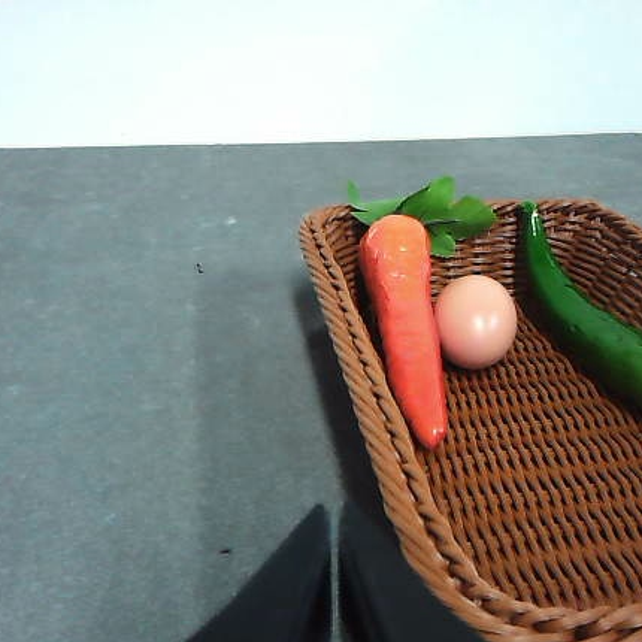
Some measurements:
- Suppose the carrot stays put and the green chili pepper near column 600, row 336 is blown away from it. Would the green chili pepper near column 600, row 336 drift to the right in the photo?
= yes
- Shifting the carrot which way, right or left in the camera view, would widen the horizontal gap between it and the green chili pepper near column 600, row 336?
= left
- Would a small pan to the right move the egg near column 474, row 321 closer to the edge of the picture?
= no
